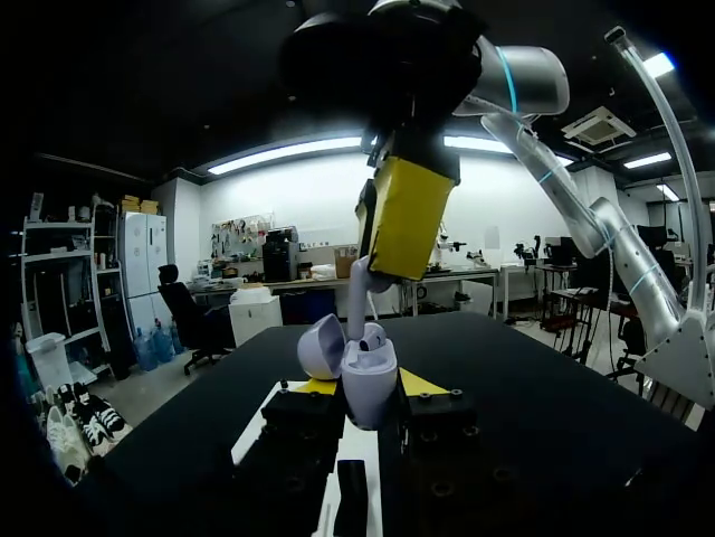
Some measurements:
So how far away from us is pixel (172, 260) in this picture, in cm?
248.9
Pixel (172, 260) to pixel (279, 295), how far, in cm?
186.4
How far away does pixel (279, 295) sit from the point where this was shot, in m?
2.684
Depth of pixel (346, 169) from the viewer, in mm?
3022
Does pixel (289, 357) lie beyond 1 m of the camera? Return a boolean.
false
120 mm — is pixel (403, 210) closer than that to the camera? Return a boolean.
true
